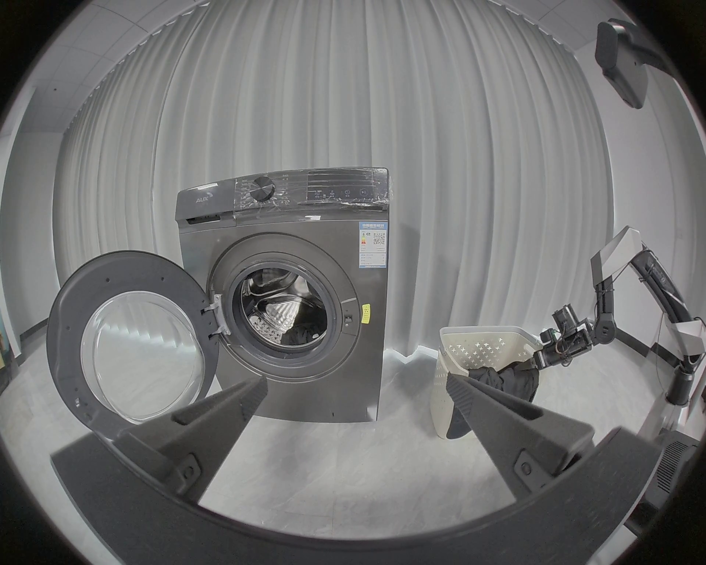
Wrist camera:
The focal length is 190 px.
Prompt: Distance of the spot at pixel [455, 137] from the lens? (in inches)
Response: Around 27.6 in.

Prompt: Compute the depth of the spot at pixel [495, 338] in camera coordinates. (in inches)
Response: I'd say 24.8 in.

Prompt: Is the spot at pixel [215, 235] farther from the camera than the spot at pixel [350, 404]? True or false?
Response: false

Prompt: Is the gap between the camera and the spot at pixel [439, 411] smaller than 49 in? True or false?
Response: true

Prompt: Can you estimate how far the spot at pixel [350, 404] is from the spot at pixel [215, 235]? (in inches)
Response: They're about 26.4 in apart.

